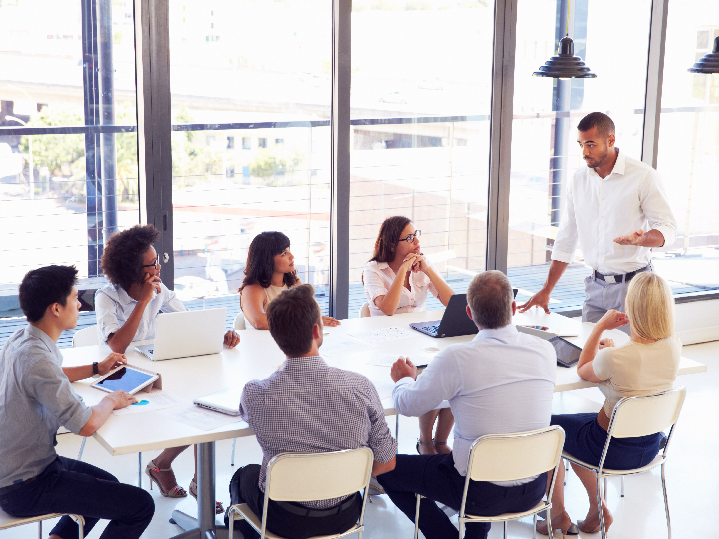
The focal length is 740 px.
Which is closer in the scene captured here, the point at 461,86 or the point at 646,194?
the point at 646,194

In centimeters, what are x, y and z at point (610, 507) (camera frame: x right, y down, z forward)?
(109, 104, 321)

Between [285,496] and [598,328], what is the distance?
139 cm

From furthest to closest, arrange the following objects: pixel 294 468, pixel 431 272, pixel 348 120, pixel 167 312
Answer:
pixel 348 120 > pixel 431 272 > pixel 167 312 > pixel 294 468

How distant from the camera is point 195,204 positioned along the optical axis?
410 centimetres

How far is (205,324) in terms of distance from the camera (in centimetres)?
282

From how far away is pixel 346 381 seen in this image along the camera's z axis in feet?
6.85

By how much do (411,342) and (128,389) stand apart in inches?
46.6

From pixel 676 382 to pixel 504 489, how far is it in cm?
272

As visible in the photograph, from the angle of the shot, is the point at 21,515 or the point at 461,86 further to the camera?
the point at 461,86

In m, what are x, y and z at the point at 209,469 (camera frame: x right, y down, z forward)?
(-0.54, 0.72, 2.66)

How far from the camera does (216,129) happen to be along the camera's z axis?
13.4 feet

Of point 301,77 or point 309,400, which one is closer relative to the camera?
point 309,400

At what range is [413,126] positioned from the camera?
4.59m

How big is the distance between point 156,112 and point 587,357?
250cm

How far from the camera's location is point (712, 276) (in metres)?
5.79

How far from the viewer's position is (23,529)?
2.91 m

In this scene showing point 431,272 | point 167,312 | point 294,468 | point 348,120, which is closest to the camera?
point 294,468

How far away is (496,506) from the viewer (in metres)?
2.34

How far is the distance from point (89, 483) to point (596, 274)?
8.84 feet

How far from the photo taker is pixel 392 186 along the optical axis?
4.59 meters

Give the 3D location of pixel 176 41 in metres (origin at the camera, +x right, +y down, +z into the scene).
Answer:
(-0.96, -1.21, 3.88)

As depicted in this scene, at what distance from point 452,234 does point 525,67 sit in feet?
3.91
